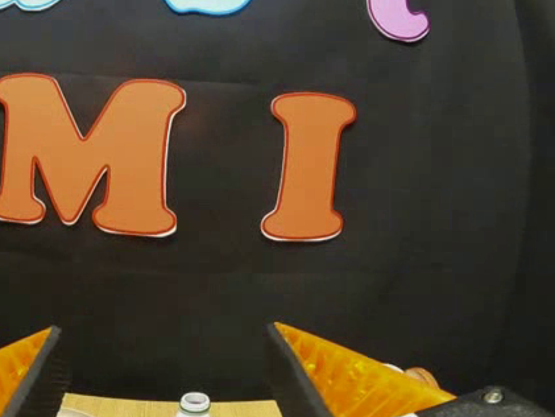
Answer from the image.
Prompt: Give an estimate of the distance between point (x=491, y=211) and point (x=363, y=222).
1. 33.4 centimetres
2. 16.8 centimetres
3. 8.5 centimetres
4. 4.3 centimetres
Response: 1.

Prompt: Using depth, how far is point (x=111, y=292) from point (x=384, y=93)?
1. 66.3 centimetres
2. 120.3 centimetres
Response: 1.

Prompt: In terms of distance from the camera, does point (x=108, y=120) exceed point (x=491, y=211)?
1. Yes
2. No
Response: 2.

Prompt: Estimate how far from the lens point (x=373, y=156) is.
1. 79.3 centimetres
2. 151.0 centimetres
Response: 1.

Prompt: how far is point (x=169, y=265) from point (x=108, y=120) in real life
1. 14.8 centimetres
2. 21.4 centimetres
3. 31.0 centimetres
4. 44.8 centimetres
Response: 3.

Prompt: what is distance of point (x=111, y=292) to the camera
1. 71.3 centimetres
2. 125.6 centimetres
3. 40.5 centimetres
Response: 1.

Prompt: Say the depth of point (x=169, y=265).
1. 297.2 centimetres
2. 36.2 centimetres
3. 73.1 centimetres
4. 147.4 centimetres
Response: 3.

